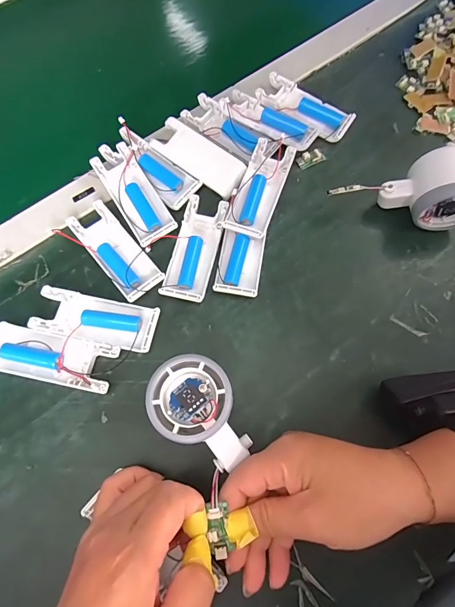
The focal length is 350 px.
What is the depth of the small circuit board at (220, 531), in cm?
22.4
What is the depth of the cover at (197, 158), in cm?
35.0
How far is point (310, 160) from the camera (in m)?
0.366
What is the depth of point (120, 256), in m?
0.314
